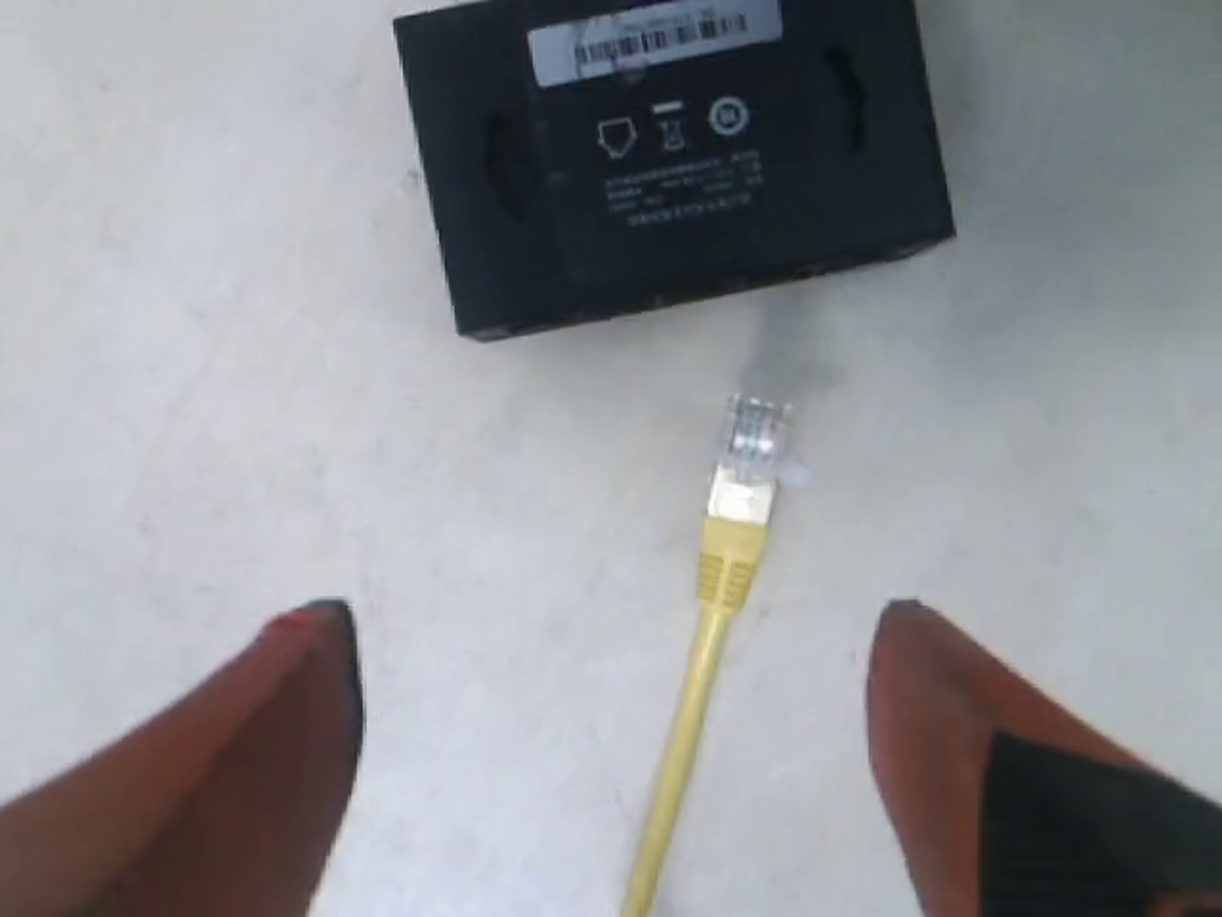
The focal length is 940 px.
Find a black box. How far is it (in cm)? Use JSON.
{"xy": [631, 157], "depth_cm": 15.0}
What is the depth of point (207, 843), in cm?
7.8
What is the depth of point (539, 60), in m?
0.15
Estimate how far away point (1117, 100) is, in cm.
17.4
